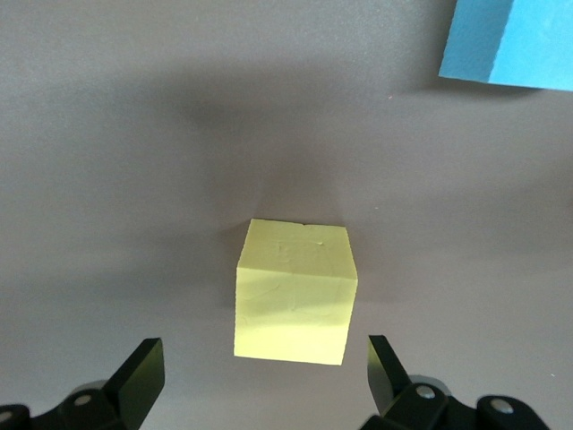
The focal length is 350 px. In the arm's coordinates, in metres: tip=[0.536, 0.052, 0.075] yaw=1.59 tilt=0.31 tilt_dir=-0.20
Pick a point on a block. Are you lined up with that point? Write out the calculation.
Block: pixel (297, 279)
Where the gripper would land: (270, 311)
Offset right in the picture ≈ 0.014 m
Offset up in the picture ≈ 0.020 m
Picture right, in the arm's axes = (cos(yaw), sin(yaw)) = (cos(1.59), sin(1.59)) = (-0.019, 1.000)
Picture up, in the arm's axes = (-sin(yaw), cos(yaw)) = (-1.000, -0.019)
Move = offset right × picture right + offset up × picture up = 0.014 × (-0.019, 1.000) + 0.020 × (-1.000, -0.019) = (-0.020, 0.014) m
New position = tip + move = (0.536, 0.052) + (-0.020, 0.014) = (0.516, 0.066) m
Distance to move = √((-0.020)² + 0.014²) = 0.024 m
Lined up (within 0.02 m)? 0.024 ≥ 0.02, so no
